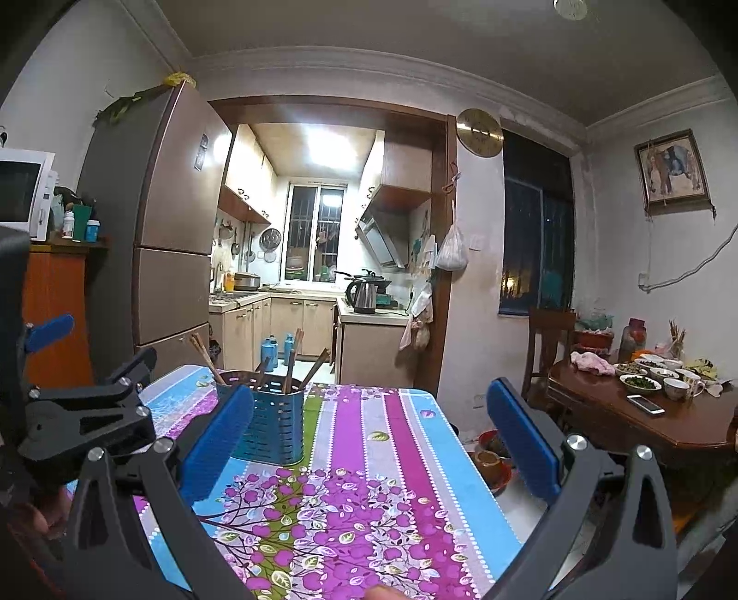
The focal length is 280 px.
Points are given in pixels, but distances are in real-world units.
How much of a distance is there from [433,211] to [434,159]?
0.382 meters

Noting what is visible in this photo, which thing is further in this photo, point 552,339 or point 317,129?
point 317,129

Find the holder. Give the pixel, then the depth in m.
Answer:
[272, 427], 0.396 m

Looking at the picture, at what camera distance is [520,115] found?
153.7 centimetres

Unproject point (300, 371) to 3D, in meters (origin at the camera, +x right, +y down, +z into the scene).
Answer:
(-0.753, 0.697, 2.905)

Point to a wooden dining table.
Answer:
(637, 425)

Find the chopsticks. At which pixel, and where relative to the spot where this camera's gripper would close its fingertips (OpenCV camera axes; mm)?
(205, 353), offset (-247, 35, 239)

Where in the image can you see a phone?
(646,404)

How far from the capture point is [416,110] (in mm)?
1441

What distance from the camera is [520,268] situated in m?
1.725

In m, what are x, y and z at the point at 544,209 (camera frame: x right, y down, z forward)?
(1.301, -0.724, 1.749)

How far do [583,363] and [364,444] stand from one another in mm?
1029

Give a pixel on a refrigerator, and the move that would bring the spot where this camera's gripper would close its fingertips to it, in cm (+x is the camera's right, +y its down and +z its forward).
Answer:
(171, 221), offset (-79.2, -37.2, 75.4)

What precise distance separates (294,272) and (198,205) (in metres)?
2.613

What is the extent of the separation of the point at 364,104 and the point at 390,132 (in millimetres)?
360

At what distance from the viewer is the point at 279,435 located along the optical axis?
400mm

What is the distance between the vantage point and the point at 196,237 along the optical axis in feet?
3.628

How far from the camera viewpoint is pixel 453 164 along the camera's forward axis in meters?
1.506

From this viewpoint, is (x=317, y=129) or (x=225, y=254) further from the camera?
(x=225, y=254)

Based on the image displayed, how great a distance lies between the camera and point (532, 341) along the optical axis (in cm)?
168.1

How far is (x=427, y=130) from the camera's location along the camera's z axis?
1.621 m

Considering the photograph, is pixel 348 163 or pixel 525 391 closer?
pixel 525 391
